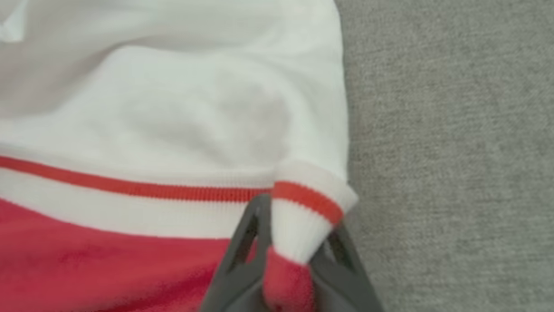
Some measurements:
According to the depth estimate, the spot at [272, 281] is 7.7 centimeters from the camera.
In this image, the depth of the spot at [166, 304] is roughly 10.9 centimeters.
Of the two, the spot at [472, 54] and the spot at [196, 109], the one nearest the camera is the spot at [196, 109].
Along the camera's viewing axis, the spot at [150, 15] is 13.3 centimeters out.
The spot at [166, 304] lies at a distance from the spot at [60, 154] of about 5.2 centimeters.
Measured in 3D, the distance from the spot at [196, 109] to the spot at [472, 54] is 8.9 centimeters.
